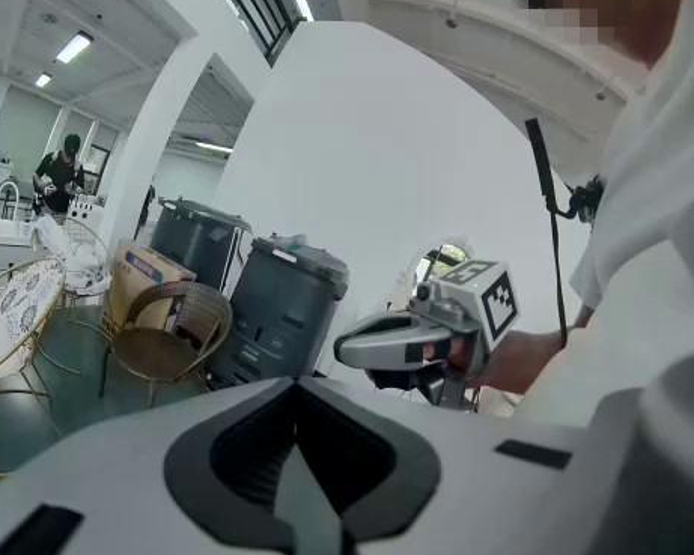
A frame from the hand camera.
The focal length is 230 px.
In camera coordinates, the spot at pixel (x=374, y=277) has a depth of 187 cm.
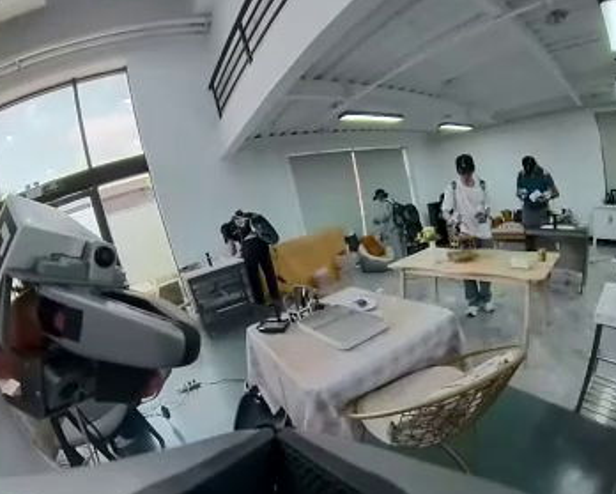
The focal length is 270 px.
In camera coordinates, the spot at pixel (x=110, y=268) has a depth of 16 cm.
